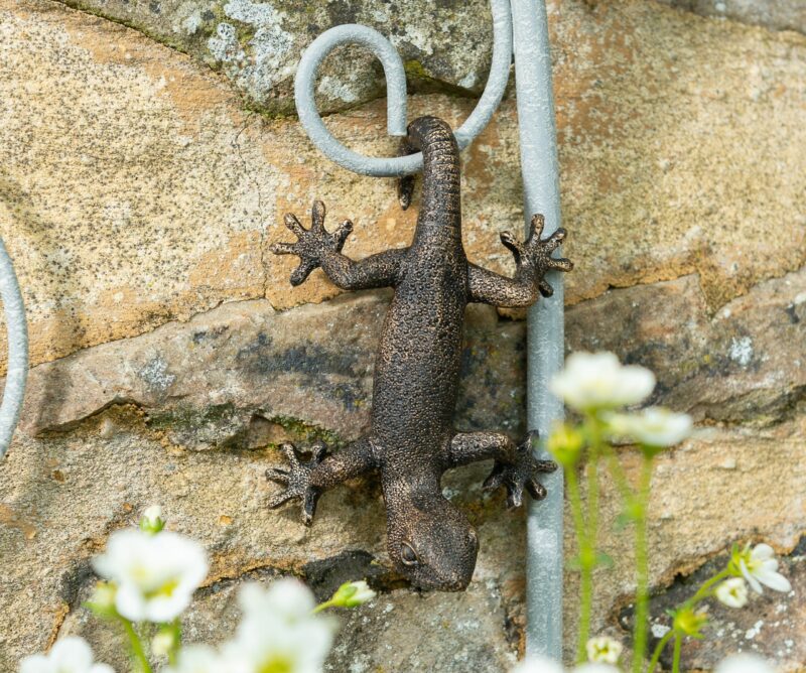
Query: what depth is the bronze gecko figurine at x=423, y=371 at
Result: about 19.7 inches
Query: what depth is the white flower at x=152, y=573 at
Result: about 13.8 inches
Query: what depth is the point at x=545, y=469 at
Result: about 20.7 inches
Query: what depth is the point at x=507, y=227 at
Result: about 21.5 inches
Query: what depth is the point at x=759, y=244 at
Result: about 22.3 inches
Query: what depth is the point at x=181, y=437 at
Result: about 20.0 inches
